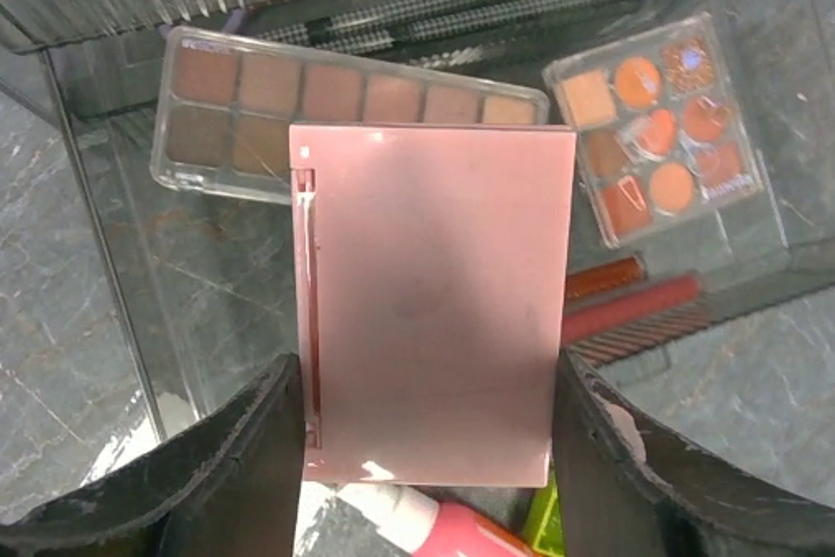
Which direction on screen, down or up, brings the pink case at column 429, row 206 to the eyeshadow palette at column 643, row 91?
up
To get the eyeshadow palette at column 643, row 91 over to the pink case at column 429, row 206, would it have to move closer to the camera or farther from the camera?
closer
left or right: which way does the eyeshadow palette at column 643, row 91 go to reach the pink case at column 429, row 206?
left
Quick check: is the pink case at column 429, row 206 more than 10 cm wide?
No.
